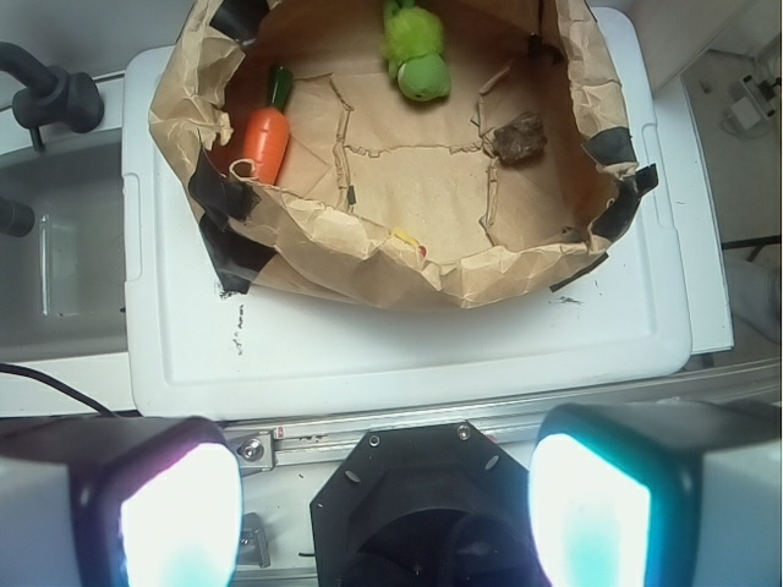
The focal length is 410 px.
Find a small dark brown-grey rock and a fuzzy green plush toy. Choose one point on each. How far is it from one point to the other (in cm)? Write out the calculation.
Small dark brown-grey rock: pixel (521, 138), depth ≈ 27.6 cm
Fuzzy green plush toy: pixel (416, 55), depth ≈ 27.2 cm
Offset across the image ≈ 9.3 cm
Depth offset = 27.6 - 27.2 = 0.4 cm
Straight-line distance = sqrt(offset across the image^2 + depth offset^2) = sqrt(9.3^2 + 0.4^2) = 9.3 cm
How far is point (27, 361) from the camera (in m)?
0.303
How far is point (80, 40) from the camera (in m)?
0.297
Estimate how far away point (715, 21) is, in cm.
21.3
